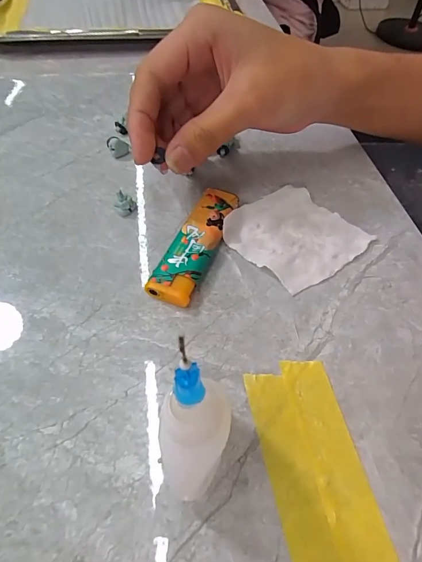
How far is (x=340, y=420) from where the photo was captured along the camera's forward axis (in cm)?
15.0

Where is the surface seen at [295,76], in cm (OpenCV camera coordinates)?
(4.2, -10.1, 16.4)

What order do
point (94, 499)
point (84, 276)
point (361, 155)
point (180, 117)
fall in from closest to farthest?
point (94, 499)
point (84, 276)
point (180, 117)
point (361, 155)

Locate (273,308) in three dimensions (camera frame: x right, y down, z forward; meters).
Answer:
(0.033, 0.013, 0.180)

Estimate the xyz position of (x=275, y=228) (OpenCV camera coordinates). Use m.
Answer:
(0.039, -0.032, 0.206)

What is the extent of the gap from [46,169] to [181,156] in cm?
10.5

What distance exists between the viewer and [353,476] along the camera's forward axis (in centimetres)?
14.0

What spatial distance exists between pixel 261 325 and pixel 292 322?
16 mm

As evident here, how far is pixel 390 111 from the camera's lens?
214 millimetres

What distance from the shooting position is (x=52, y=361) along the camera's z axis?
0.546 ft

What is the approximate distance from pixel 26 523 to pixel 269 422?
0.091m

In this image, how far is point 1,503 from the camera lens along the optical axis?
139 mm

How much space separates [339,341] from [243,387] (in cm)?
5.2

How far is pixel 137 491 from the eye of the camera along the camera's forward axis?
139 millimetres

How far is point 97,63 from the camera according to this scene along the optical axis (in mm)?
316

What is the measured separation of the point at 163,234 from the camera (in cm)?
20.7

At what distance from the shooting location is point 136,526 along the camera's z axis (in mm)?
134

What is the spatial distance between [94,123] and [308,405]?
0.241m

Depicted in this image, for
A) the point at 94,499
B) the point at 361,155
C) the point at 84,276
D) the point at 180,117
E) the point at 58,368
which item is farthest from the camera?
the point at 361,155

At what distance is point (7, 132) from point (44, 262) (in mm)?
127

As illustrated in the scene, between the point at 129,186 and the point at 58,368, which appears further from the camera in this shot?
the point at 129,186

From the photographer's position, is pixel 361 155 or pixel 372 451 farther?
pixel 361 155

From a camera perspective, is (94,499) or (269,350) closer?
(94,499)
